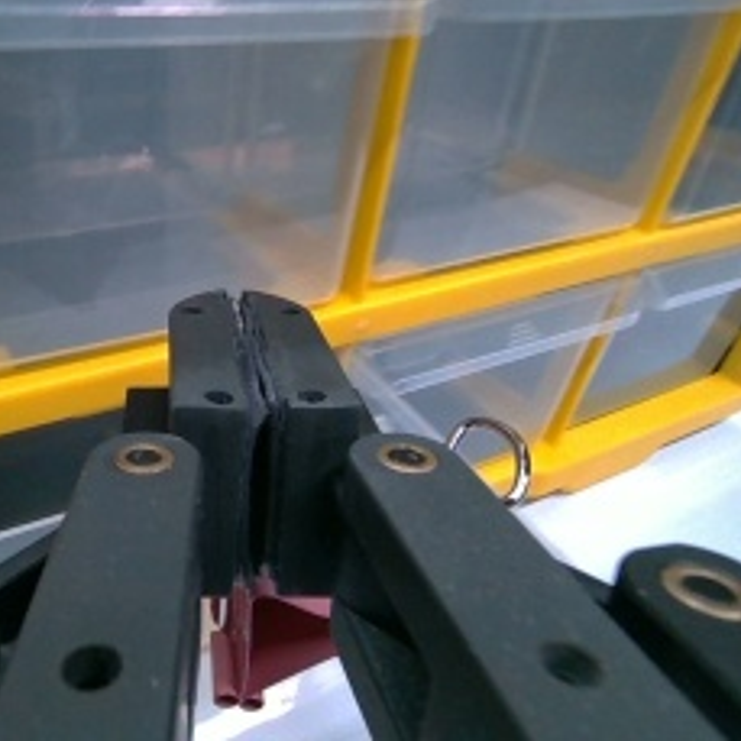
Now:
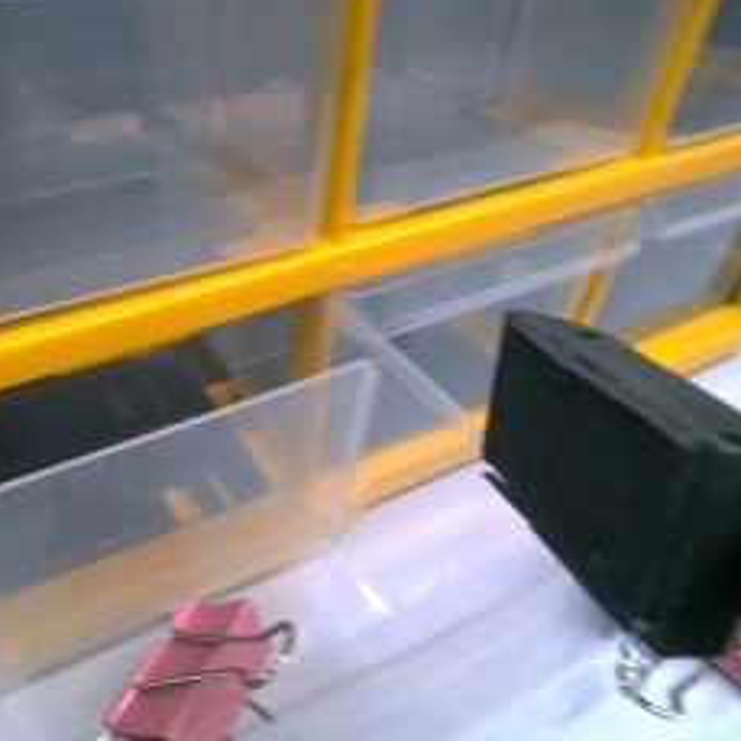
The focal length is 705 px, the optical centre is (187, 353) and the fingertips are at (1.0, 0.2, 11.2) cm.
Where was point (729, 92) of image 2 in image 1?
[728, 172]
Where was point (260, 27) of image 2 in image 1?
[291, 84]
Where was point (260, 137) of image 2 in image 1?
[275, 186]
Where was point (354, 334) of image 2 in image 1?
[368, 391]
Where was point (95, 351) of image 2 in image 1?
[111, 395]
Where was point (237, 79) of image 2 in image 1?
[256, 127]
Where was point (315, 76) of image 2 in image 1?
[345, 133]
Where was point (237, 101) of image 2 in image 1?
[255, 150]
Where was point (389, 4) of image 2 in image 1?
[418, 71]
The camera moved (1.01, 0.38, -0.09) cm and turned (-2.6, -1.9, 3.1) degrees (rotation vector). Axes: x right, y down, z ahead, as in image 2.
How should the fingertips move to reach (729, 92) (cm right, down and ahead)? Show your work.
Match in image 1: (728, 172)
Lens distortion: small
With the camera's turn undone = (728, 172) rotated by (2.6, 1.9, -3.1) degrees = (762, 101)
Parallax in x = 762 - 729 = 33 px
Pixels from centre = 762 - 187 = 575 px
Depth = (focal length * move right - pixels from centre * move ahead) / parallax = (705 * 1.01 - 575 * (-0.09)) / 33 = (712.05 - (-51.75)) / 33 = 763.8 / 33 = 23.1 cm
Right of the camera ~ 17.9 cm
Down from the camera ~ -8.7 cm
From the fingertips = (right, down, depth) - fingertips = (17.9, -8.7, 23.1) - (1.0, 0.2, 11.2) = (16.9, -8.9, 11.9) cm
If I closed now, would that point be between the fingertips? no
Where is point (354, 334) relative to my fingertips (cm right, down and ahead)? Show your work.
Match in image 1: (368, 391)
Lens distortion: small
With the camera's turn undone = (368, 391) rotated by (2.6, 1.9, -3.1) degrees = (394, 349)
Parallax in x = 394 - 354 = 40 px
Pixels from centre = 394 - 187 = 207 px
Depth = (focal length * move right - pixels from centre * move ahead) / parallax = (705 * 1.01 - 207 * (-0.09)) / 40 = (712.05 - (-18.63)) / 40 = 730.68 / 40 = 18.3 cm
Right of the camera = (x - centre x) * depth / focal length = (354 - 187) * 18.3 / 705 = 4.3 cm
Down from the camera = (y - centre y) * depth / focal length = (334 - 353) * 18.3 / 705 = -0.5 cm
From the fingertips = (right, down, depth) - fingertips = (4.3, -0.5, 18.3) - (1.0, 0.2, 11.2) = (3.3, -0.7, 7.1) cm
If I closed now, would that point be between the fingertips? no
